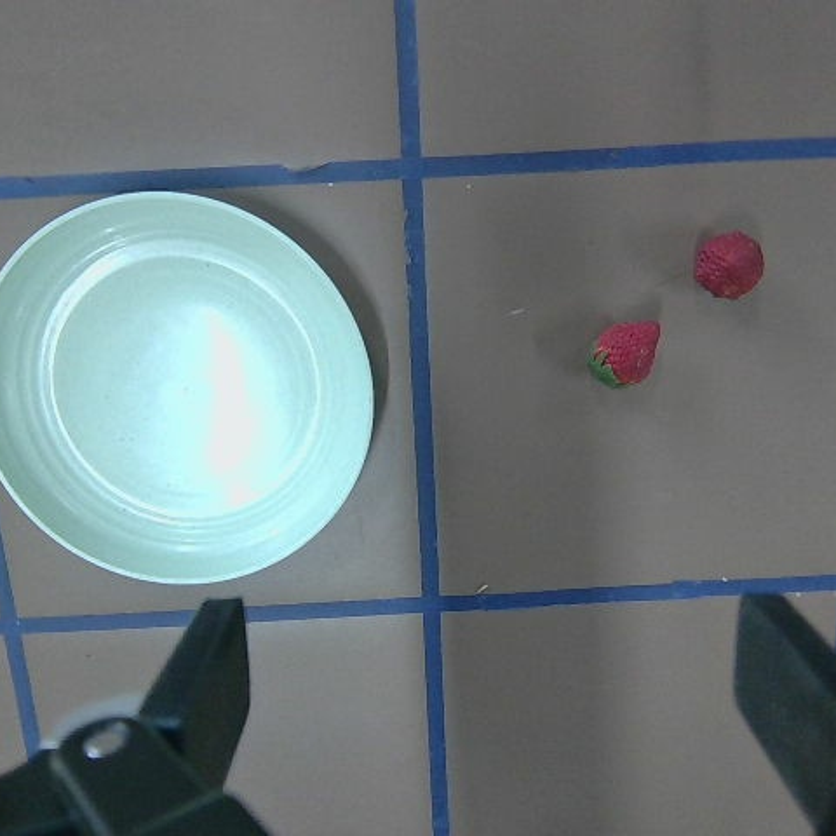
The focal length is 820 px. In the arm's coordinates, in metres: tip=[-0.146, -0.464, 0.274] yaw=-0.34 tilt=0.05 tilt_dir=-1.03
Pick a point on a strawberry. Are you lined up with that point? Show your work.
Strawberry: pixel (620, 361)
Spot straight below the gripper: (446, 365)
Offset right in the picture ≈ 0.085 m
Offset up in the picture ≈ 0.005 m
Picture right, in the arm's axes = (cos(yaw), sin(yaw)) = (cos(-0.34), sin(-0.34)) = (0.943, -0.333)
Picture up, in the arm's axes = (-sin(yaw), cos(yaw)) = (0.333, 0.943)
Move = offset right × picture right + offset up × picture up = 0.085 × (0.943, -0.333) + 0.005 × (0.333, 0.943) = (0.082, -0.024) m
New position = tip + move = (-0.146, -0.464) + (0.082, -0.024) = (-0.064, -0.488) m
Distance to move = √(0.082² + (-0.024)²) = 0.085 m
Lined up (within 0.02 m)? 0.085 ≥ 0.02, so no
